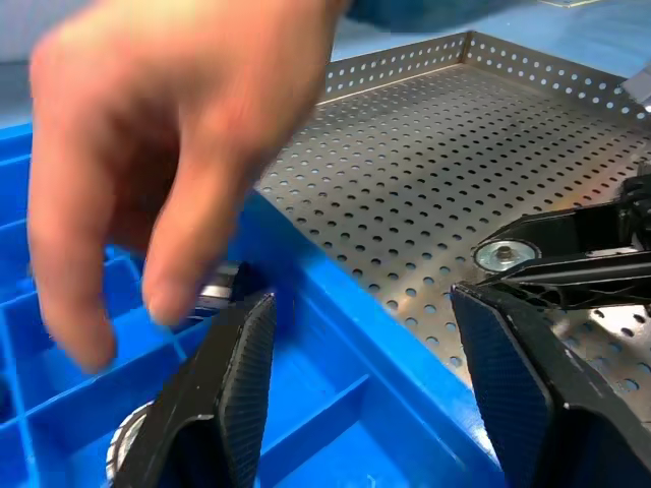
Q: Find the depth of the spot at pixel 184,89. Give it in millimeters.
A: about 99 mm
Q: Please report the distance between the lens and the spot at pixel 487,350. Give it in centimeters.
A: about 9 cm
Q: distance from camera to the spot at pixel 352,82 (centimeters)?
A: about 45 cm
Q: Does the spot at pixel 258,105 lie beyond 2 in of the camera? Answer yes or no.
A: yes
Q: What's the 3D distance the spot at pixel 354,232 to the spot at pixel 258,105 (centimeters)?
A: about 18 cm
